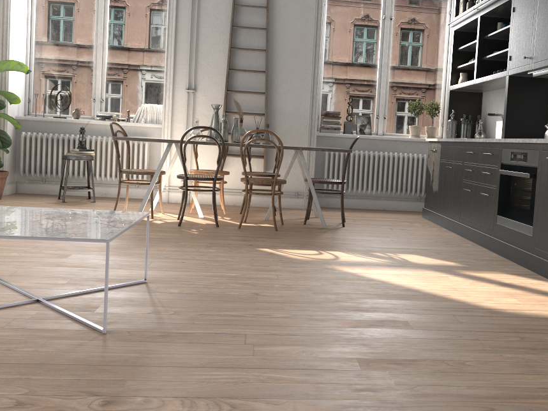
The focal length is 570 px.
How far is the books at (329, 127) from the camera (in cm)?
730.8
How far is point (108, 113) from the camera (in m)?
7.07
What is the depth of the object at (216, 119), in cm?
589.2
